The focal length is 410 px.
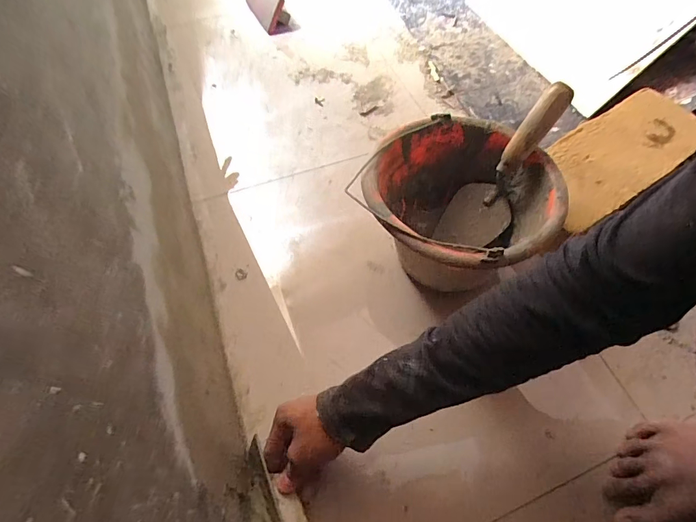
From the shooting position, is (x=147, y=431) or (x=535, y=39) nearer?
(x=147, y=431)

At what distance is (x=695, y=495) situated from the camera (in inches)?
16.12

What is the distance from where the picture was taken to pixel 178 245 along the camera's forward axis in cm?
53.5

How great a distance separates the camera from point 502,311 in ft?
1.182

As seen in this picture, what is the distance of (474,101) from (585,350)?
588 mm

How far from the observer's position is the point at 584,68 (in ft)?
3.999

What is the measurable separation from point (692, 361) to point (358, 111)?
68.2cm

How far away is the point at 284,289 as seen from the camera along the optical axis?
104.24 inches

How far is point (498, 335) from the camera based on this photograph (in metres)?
0.361

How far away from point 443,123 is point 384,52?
44.7cm

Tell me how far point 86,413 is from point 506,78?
35.41 inches

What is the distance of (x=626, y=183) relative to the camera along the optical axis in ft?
1.898

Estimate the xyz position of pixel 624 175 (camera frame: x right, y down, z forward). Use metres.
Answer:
(0.420, -0.130, 0.590)

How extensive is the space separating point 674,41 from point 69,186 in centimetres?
90.7

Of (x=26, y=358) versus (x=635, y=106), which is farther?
(x=635, y=106)

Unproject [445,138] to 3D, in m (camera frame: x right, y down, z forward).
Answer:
(0.134, -0.167, 0.554)

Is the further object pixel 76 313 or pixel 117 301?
pixel 117 301

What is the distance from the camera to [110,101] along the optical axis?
45.9 centimetres

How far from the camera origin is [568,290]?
0.325 meters

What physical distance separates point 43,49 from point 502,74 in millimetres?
790

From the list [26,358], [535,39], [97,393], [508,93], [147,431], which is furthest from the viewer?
[535,39]

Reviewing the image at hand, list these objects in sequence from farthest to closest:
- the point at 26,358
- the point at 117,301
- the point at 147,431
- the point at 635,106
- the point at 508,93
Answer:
the point at 508,93 > the point at 635,106 > the point at 117,301 > the point at 147,431 > the point at 26,358

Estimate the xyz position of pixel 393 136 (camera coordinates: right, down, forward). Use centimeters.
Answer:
(6.1, -16.1, 53.2)
